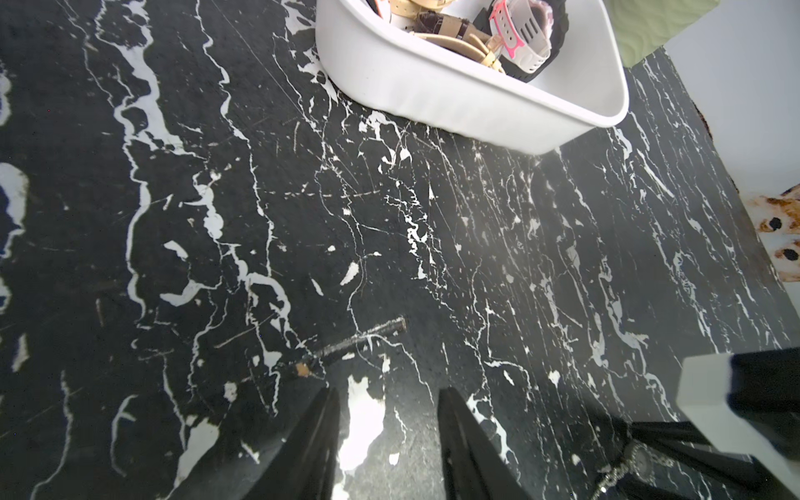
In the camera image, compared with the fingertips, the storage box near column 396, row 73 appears higher.
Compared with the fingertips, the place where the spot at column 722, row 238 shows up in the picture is higher.
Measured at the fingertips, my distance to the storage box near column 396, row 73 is 16.3 centimetres.
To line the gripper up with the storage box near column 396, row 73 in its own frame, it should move 0.3 centimetres right and 9.7 centimetres up.
